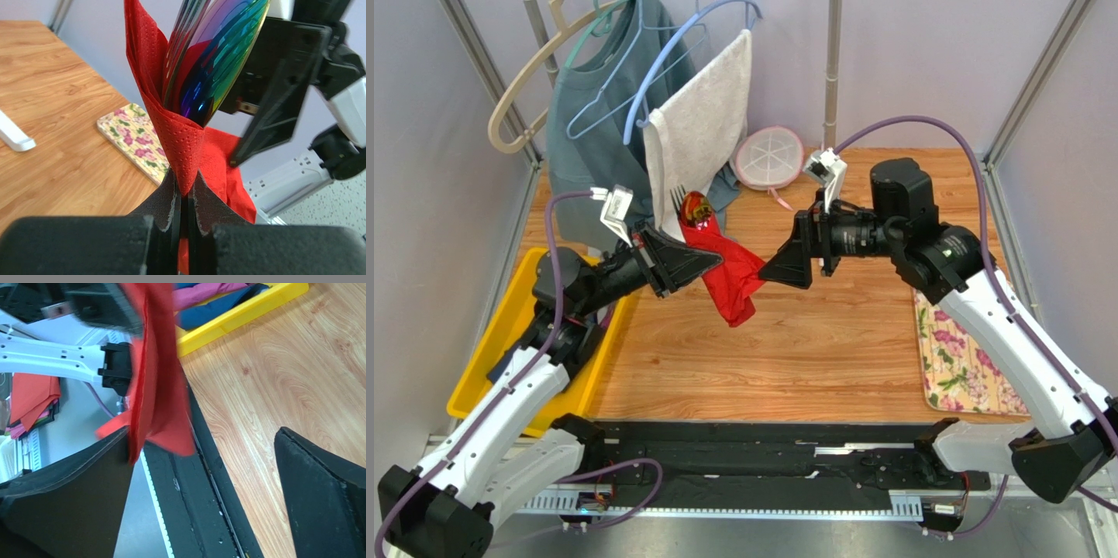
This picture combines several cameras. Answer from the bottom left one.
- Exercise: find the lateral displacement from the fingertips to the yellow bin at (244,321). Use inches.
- right 3.0 inches
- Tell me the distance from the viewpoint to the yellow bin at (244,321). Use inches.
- about 21.7 inches
